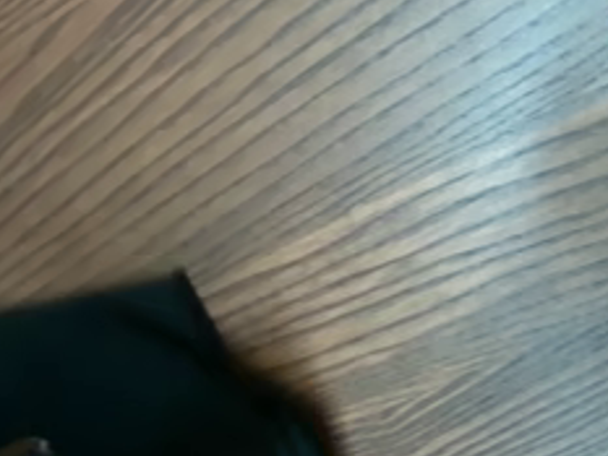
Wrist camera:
The z-distance from the camera to the surface at (580,168) is 28 cm.
Checking the surface at (450,139) against the surface at (84,355), the farther from the camera turns out to be the surface at (84,355).
The direct distance between the surface at (262,376) and the surface at (324,45) works out to 13 cm.
The distance between the lens and the surface at (324,45) is 30 cm.
The depth of the surface at (309,282) is 33 cm.
Looking through the camera, the surface at (298,123) is about 31 cm away.
In this image, the depth of the surface at (262,376) is roughly 34 cm.
The surface at (309,282) and the surface at (450,139) sit about 8 cm from each other.
